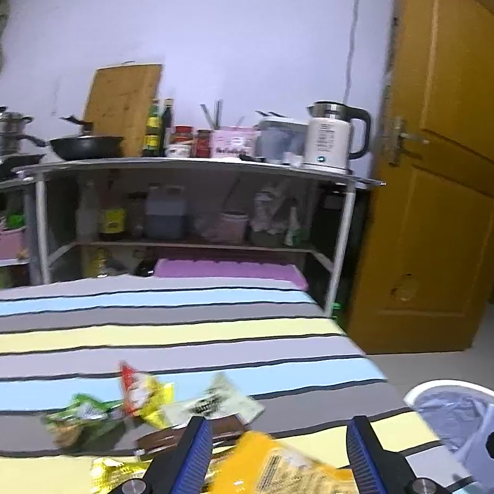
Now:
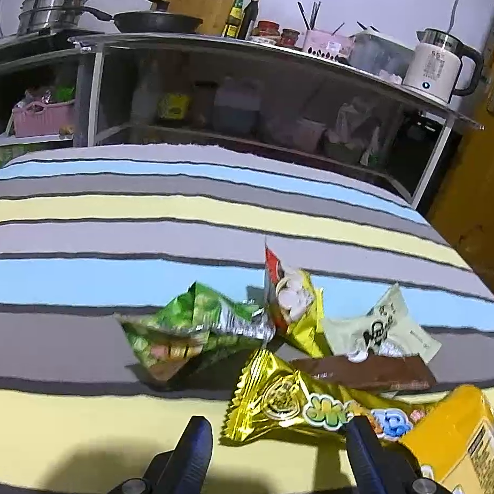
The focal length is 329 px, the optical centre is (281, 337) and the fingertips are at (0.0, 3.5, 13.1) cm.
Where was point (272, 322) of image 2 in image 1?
[123, 411]
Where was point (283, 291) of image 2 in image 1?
[132, 390]
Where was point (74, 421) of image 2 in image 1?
[27, 470]
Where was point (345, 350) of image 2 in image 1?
[177, 421]
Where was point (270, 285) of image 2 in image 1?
[125, 388]
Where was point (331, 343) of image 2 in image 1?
[170, 418]
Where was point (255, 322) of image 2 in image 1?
[107, 412]
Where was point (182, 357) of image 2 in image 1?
[69, 433]
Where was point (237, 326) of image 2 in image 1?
[92, 415]
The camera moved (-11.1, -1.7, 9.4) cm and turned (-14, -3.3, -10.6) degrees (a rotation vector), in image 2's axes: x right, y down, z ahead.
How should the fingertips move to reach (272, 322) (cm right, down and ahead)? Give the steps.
Same point in image 1: (123, 411)
Lens distortion: too large to triangulate
Estimated depth ≈ 15.9 cm
Right of the camera = (x - centre x) · depth / focal length = (272 - 281) · 15.9 / 329 = -0.4 cm
Down from the camera = (y - centre y) · depth / focal length = (322 - 337) · 15.9 / 329 = -0.7 cm
Offset = (right, down, depth) - fingertips = (-0.4, -0.7, 15.9) - (0.0, 3.5, 13.1) = (-0.4, -4.2, 2.8) cm
Between the fingers? no
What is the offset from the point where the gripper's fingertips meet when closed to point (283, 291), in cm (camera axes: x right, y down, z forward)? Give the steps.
Same point in image 1: (132, 390)
Lens distortion: too large to triangulate
Estimated depth ≈ 16.8 cm
Right of the camera = (x - centre x) · depth / focal length = (283 - 281) · 16.8 / 329 = 0.1 cm
Down from the camera = (y - centre y) · depth / focal length = (291 - 337) · 16.8 / 329 = -2.3 cm
Offset = (right, down, depth) - fingertips = (0.1, -2.3, 16.8) - (0.0, 3.5, 13.1) = (0.1, -5.8, 3.7) cm
Between the fingers? no
